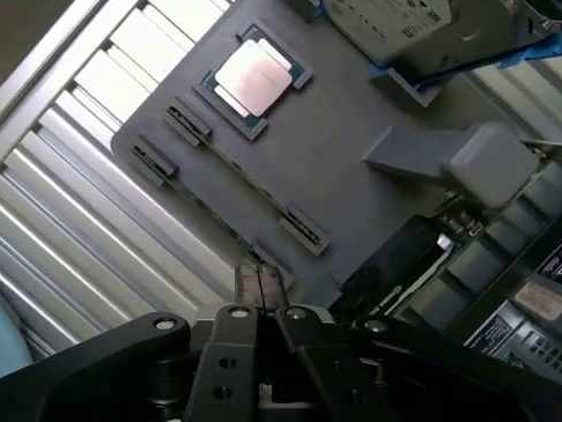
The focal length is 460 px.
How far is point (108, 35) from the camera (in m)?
0.337
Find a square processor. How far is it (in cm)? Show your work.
Position in the image: (252, 78)
Edges: (231, 104), (277, 51)
Apparent span = √((277 − 231)² + (104 − 51)²) = 70 px
Physical span ≈ 4.8 cm
Depth = focal length × physical span / apparent span = 460 × 4.8 / 70 = 31.5 cm
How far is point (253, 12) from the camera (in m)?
0.325
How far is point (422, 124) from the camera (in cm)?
32.6
